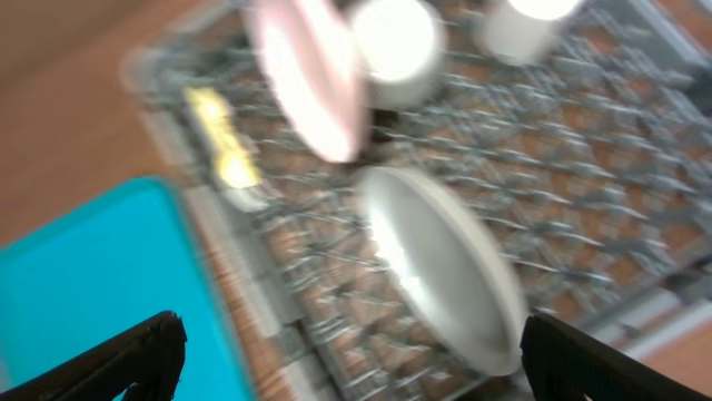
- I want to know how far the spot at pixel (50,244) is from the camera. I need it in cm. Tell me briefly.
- Close to 48.8 centimetres.
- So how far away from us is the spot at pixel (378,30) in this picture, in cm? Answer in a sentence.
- It's roughly 35.4 centimetres from the lens.
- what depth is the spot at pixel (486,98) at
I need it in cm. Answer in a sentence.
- I'd say 41.4 centimetres.
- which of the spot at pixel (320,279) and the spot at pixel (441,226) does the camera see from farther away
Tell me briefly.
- The spot at pixel (320,279), I'd say.
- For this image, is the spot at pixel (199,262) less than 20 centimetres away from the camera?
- Nope.
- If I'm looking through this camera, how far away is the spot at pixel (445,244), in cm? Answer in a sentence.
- The camera is 25.8 centimetres from the spot at pixel (445,244).
